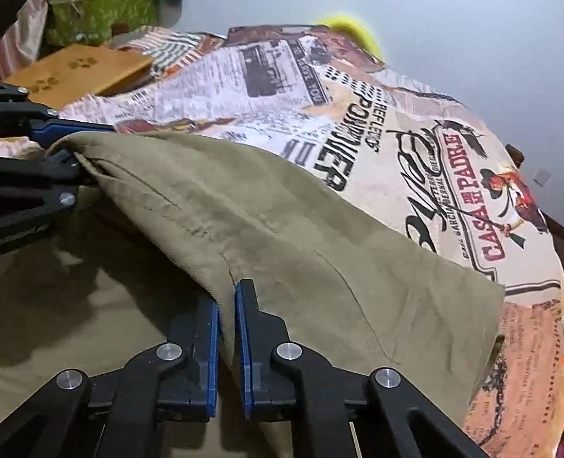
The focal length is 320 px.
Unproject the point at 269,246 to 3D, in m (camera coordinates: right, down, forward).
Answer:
(-0.006, 0.008, 0.142)

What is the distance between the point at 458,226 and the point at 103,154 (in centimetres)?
41.6

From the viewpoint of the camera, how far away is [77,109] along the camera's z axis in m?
0.346

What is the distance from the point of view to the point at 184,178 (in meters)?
0.134

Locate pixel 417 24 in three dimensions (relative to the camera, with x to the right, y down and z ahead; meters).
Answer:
(0.640, -0.863, 1.087)

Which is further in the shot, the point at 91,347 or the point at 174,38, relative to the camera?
the point at 174,38

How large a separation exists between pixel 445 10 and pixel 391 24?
0.894ft

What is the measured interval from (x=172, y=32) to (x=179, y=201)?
1047 millimetres

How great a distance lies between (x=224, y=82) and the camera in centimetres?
53.1

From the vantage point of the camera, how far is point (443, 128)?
494 mm

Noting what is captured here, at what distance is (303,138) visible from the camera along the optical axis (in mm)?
365

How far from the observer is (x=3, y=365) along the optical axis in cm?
10.5

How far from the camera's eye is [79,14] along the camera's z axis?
986 millimetres

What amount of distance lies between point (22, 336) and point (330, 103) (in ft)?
1.772

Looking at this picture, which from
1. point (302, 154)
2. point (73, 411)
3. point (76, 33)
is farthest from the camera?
point (76, 33)

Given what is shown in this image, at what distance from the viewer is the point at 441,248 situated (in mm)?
349

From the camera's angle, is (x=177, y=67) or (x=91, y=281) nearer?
(x=91, y=281)

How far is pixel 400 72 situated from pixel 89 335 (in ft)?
5.012

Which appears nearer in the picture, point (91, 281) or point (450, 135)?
point (91, 281)

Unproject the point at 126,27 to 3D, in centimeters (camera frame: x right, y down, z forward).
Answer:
(-55.4, -76.8, 91.1)

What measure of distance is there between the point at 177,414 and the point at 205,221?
84 millimetres

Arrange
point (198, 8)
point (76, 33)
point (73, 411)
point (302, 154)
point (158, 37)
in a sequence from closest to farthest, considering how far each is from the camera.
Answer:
point (73, 411)
point (302, 154)
point (158, 37)
point (76, 33)
point (198, 8)

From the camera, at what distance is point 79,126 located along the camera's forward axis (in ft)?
0.473
